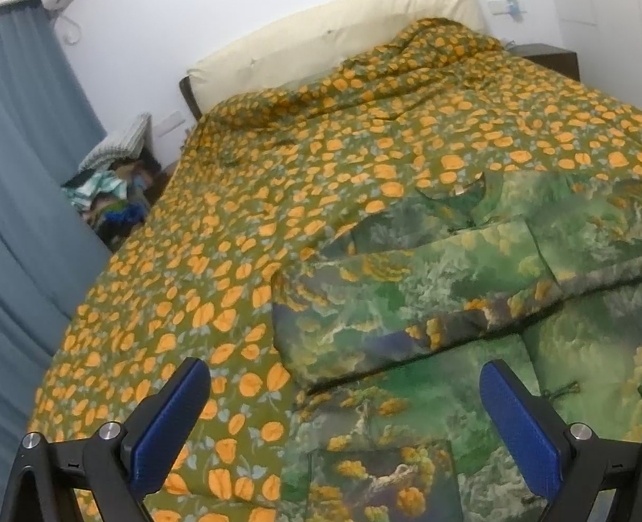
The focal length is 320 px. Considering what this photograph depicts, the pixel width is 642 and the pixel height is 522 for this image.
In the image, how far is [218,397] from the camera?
1.390ft

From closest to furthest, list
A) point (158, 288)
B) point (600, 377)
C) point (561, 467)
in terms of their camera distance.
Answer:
point (561, 467) → point (600, 377) → point (158, 288)

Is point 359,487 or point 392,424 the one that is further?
point 392,424

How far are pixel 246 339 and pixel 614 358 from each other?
0.499m

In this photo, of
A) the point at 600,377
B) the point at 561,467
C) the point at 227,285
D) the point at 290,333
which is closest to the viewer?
the point at 561,467

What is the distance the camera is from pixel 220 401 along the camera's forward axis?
0.417 metres

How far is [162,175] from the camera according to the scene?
2.032m

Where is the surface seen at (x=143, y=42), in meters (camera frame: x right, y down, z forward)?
(-1.182, -1.417, 1.525)

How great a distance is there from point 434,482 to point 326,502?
10.1cm

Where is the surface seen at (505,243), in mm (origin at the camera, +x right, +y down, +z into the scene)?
(235, -24, 368)

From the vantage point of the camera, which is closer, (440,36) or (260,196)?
(260,196)

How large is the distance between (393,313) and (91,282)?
5.920ft

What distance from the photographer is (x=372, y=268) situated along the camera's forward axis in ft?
1.414

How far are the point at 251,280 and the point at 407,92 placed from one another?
1.013 meters

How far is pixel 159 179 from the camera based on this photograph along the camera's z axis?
2.016m

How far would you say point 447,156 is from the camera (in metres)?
0.659

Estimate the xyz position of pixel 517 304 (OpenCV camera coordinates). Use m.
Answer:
(0.210, 0.047, 0.300)

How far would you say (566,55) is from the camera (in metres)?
1.121

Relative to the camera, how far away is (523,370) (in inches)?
10.75

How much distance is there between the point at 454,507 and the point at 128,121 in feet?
8.327

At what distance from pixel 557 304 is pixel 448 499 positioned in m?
0.244

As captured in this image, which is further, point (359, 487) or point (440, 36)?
point (440, 36)

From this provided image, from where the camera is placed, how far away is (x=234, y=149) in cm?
138.7
